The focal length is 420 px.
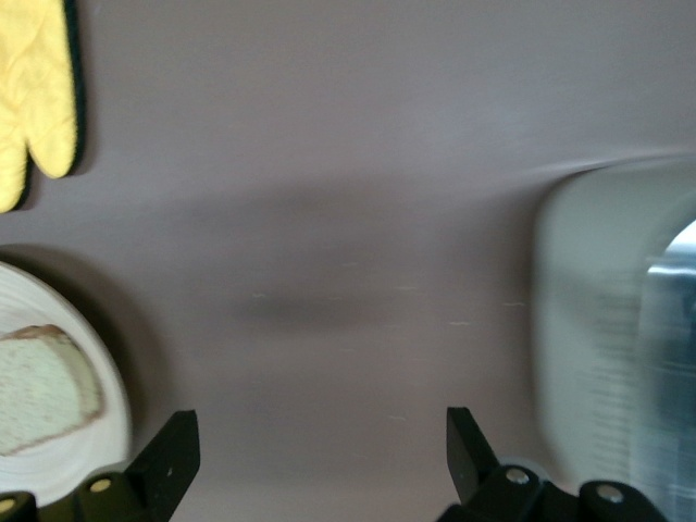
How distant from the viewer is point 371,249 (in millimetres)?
367

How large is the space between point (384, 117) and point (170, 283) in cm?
25.0

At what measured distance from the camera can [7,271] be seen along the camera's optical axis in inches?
14.81

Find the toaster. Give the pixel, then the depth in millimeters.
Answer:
(614,326), 207 millimeters

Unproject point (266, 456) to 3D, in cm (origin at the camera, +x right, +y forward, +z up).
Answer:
(-8.6, 42.8, -19.8)

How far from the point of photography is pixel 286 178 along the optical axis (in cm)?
36.4

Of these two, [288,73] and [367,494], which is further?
[367,494]

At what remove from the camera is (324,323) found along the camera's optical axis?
0.388 m

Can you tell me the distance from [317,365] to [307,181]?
0.172 meters

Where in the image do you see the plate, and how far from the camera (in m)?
(76, 456), 0.427 m

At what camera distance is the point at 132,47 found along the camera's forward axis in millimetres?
357

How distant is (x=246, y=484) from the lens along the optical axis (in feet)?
1.442

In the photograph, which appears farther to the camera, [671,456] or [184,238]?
[184,238]

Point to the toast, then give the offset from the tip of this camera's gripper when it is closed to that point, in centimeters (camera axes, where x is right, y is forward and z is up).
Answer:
[45,386], offset (-28.9, 24.6, -6.2)

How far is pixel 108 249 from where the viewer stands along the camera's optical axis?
0.402 metres

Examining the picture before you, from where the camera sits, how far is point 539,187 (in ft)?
1.107

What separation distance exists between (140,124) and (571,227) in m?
0.358

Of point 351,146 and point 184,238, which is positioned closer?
point 351,146

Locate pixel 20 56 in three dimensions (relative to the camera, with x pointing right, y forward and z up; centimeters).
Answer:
(-28.0, 35.4, 17.5)

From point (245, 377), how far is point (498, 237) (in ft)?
0.887
